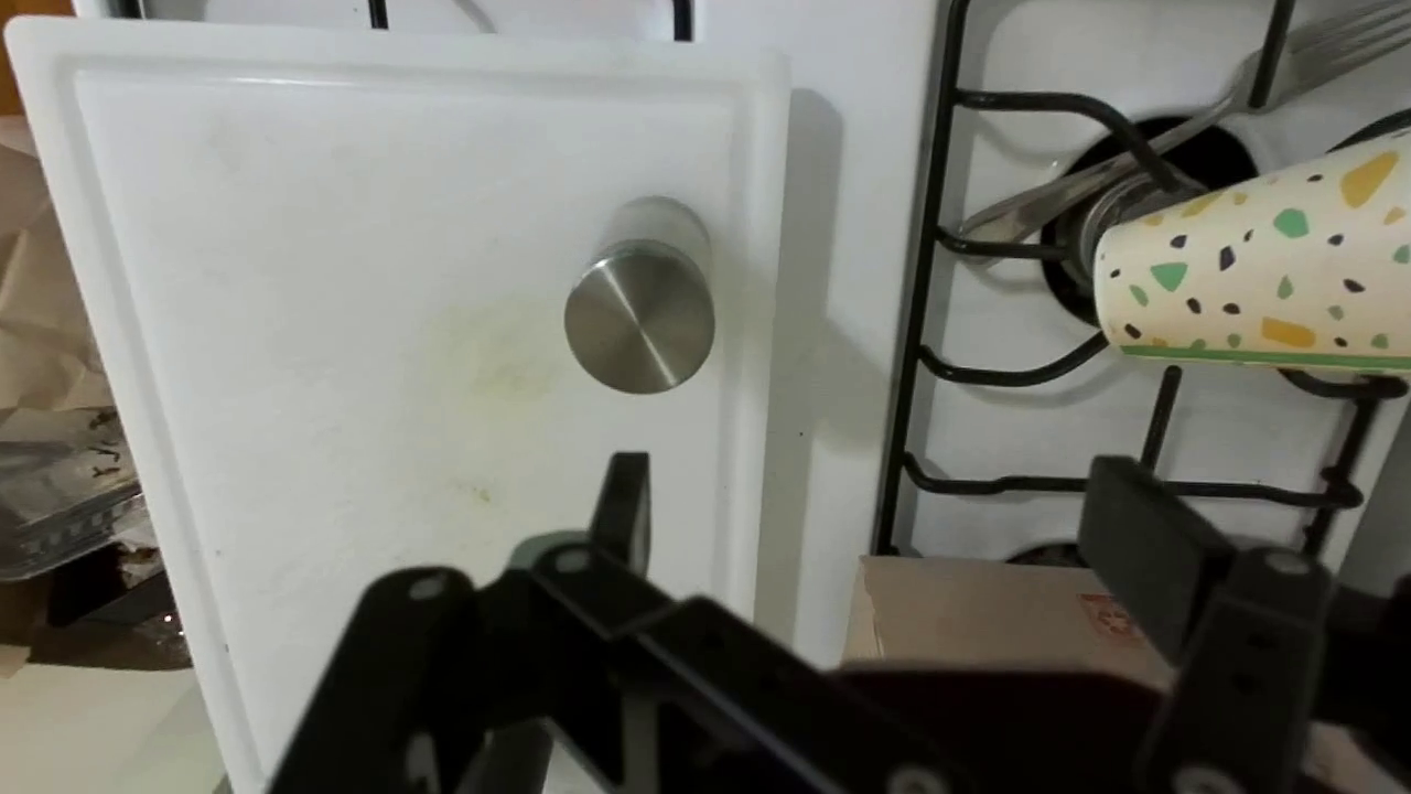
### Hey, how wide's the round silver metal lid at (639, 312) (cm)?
5 cm.

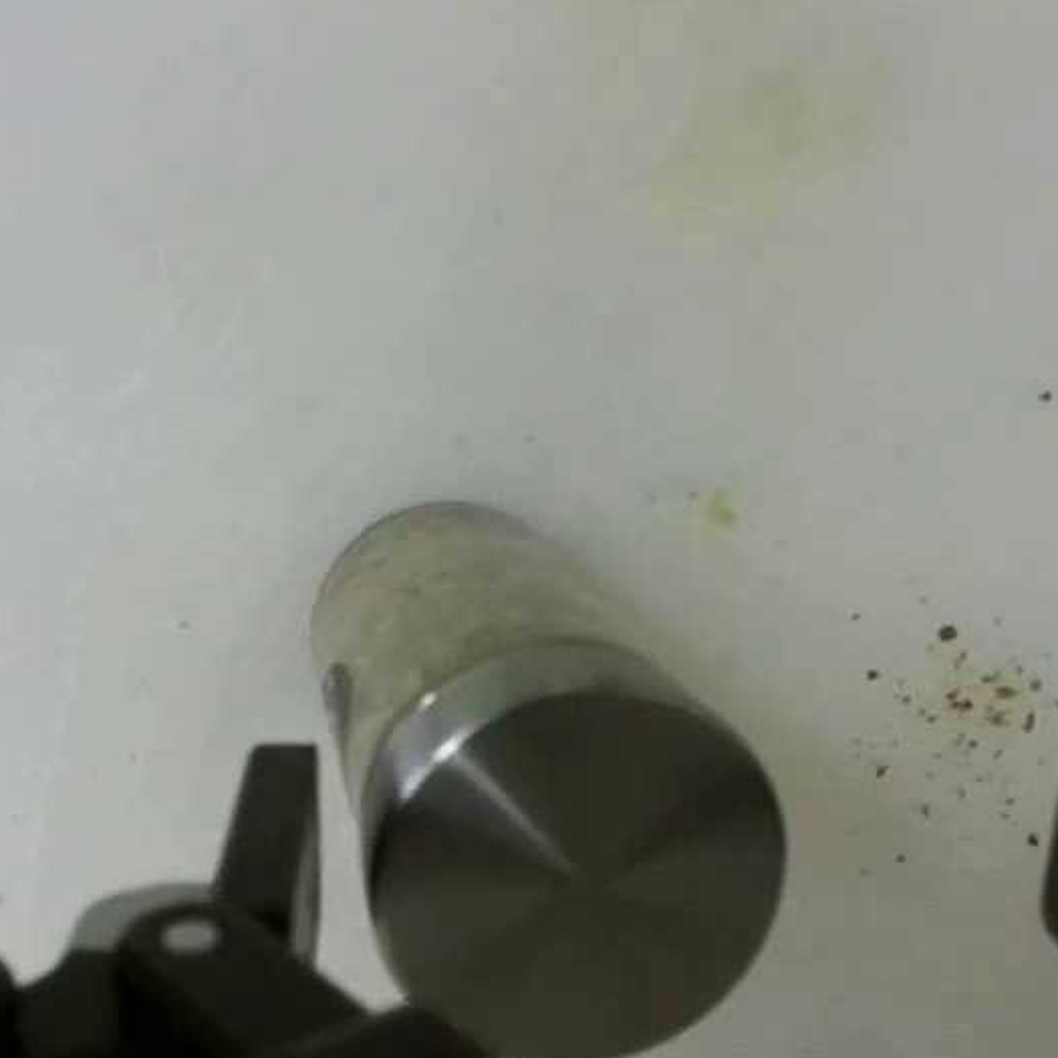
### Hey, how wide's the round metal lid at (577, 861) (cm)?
5 cm.

